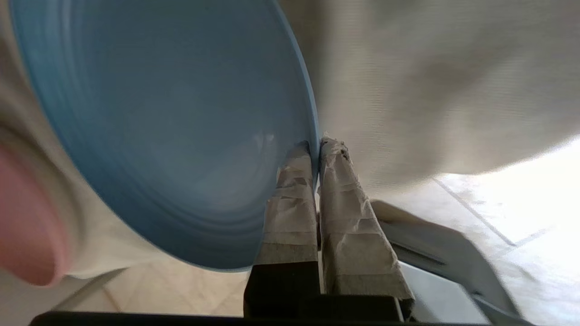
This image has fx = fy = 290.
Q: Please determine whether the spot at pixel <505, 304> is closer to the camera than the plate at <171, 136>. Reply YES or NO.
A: NO
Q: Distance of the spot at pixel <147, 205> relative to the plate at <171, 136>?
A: about 5.6 centimeters
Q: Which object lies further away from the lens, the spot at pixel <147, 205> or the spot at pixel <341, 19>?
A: the spot at pixel <147, 205>
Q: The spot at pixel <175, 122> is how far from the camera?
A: about 19.2 centimeters
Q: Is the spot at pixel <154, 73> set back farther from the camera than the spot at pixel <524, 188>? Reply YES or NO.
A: NO
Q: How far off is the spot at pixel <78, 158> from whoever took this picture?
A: about 20.1 centimeters
